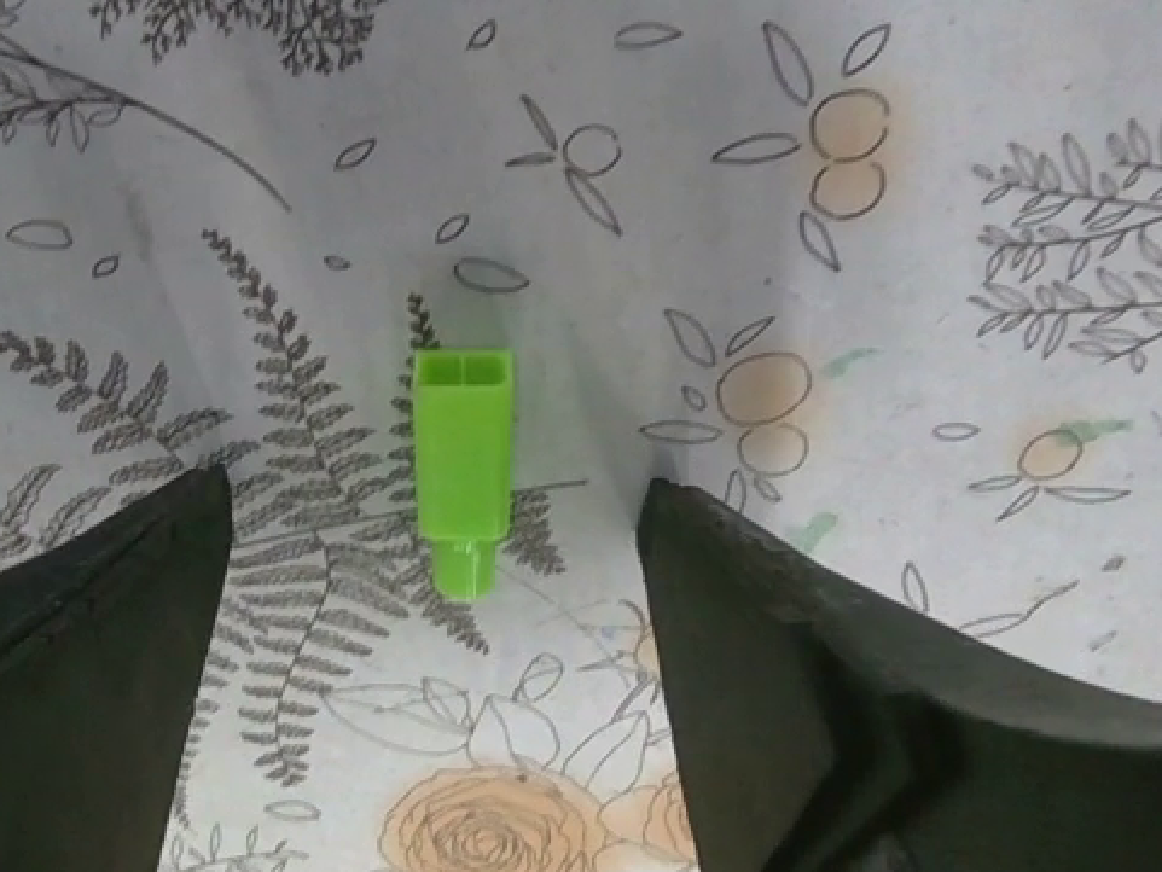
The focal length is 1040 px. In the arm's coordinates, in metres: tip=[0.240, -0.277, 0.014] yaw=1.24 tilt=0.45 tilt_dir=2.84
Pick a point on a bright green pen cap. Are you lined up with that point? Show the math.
Bright green pen cap: at (462, 378)
Going straight down, the gripper lands at: (427, 508)
Error right in the image ≈ 0.005 m
Error up in the image ≈ 0.023 m
Image right, in the arm's axes = (cos(yaw), sin(yaw)) = (cos(1.24), sin(1.24)) = (0.325, 0.946)
Image up, in the arm's axes = (-sin(yaw), cos(yaw)) = (-0.946, 0.325)
Move = error right × image right + error up × image up = 0.005 × (0.325, 0.946) + 0.023 × (-0.946, 0.325) = (-0.020, 0.012) m
New position = tip + move = (0.240, -0.277) + (-0.020, 0.012) = (0.220, -0.265) m
Distance to move = √((-0.020)² + 0.012²) = 0.023 m
Lined up (within 0.02 m)? 0.023 ≥ 0.02, so no
